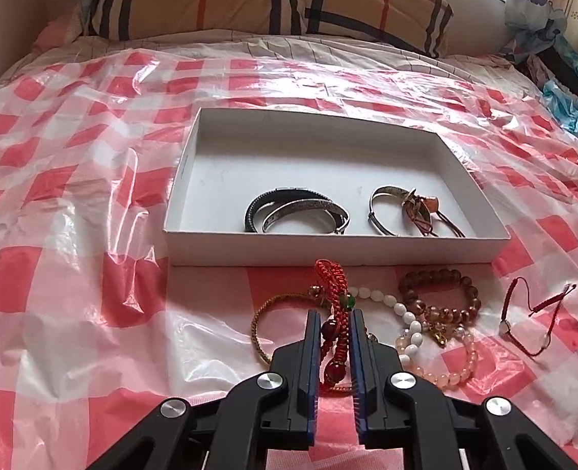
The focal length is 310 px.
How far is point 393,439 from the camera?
0.062 m

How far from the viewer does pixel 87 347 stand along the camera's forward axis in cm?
15.9

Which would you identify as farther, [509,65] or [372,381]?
[509,65]

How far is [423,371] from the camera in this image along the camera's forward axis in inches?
6.72

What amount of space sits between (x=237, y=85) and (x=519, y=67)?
1343 millimetres

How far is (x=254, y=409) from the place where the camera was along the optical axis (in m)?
0.068

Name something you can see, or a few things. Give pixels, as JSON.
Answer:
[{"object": "brown bead bracelet", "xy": [442, 299]}, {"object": "red braided bracelet", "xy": [335, 296]}, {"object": "white cardboard box", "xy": [332, 252]}, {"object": "thin red string bracelet", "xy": [533, 322]}]

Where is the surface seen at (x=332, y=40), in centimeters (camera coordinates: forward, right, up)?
(76.7, 10.6, 55.4)

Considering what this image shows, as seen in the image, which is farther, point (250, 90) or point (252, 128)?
point (250, 90)

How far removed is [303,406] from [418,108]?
0.569 m

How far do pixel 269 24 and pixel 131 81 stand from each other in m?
0.466

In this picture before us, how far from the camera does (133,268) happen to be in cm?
20.7

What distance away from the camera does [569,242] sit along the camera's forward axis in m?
0.268

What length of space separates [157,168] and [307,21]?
31.03 inches

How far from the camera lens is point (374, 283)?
0.227m

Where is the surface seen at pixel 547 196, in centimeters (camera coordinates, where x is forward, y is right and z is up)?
(33.8, 36.9, 5.9)

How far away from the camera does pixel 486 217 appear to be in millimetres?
274

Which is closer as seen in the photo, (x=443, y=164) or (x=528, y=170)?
(x=443, y=164)
